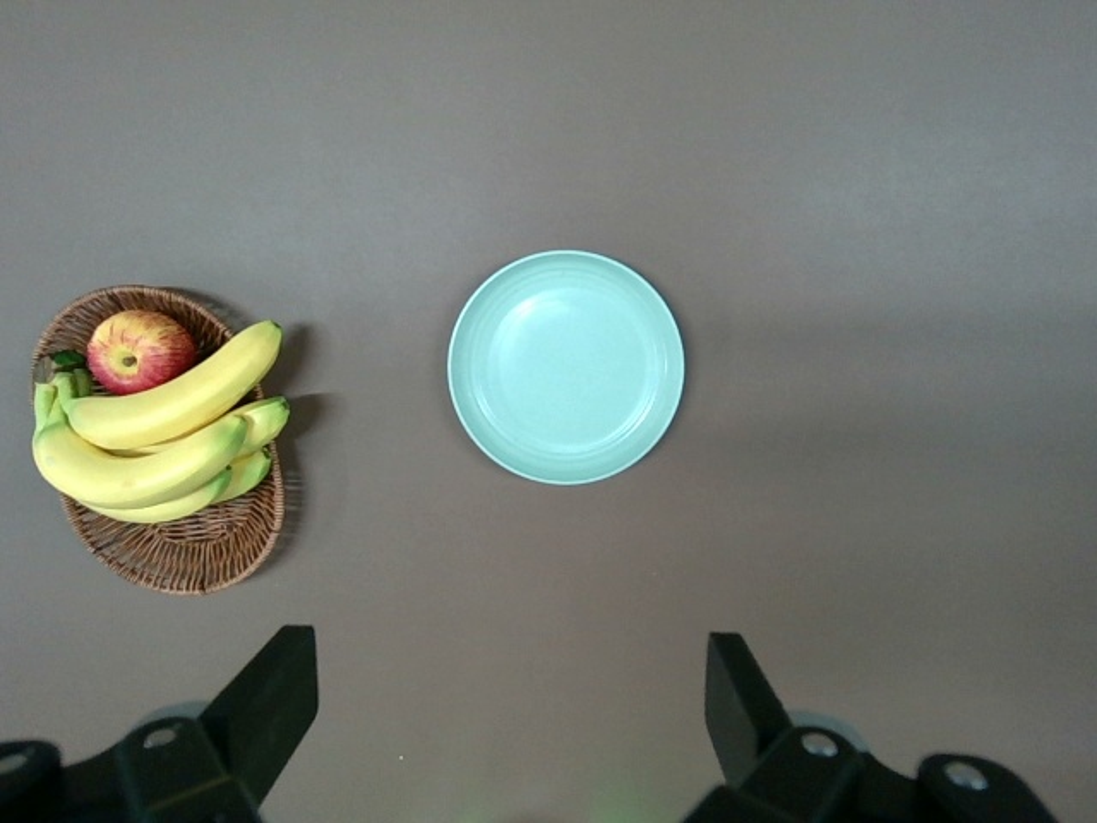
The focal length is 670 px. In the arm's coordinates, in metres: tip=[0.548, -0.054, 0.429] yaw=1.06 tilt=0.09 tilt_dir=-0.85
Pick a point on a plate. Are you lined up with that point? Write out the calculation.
Plate: pixel (566, 366)
Spot straight below the gripper: (556, 405)
Gap right in the image ≈ 0.010 m
Gap up in the image ≈ 0.035 m
Image right, in the arm's axes = (cos(yaw), sin(yaw)) = (cos(1.06), sin(1.06)) = (0.489, 0.872)
Image up, in the arm's axes = (-sin(yaw), cos(yaw)) = (-0.872, 0.489)
Move = gap right × image right + gap up × image up = 0.010 × (0.489, 0.872) + 0.035 × (-0.872, 0.489) = (-0.026, 0.026) m
New position = tip + move = (0.548, -0.054) + (-0.026, 0.026) = (0.522, -0.028) m
Length of the move = √((-0.026)² + 0.026²) = 0.037 m
Lined up (within 0.02 m)? 0.037 ≥ 0.02, so no
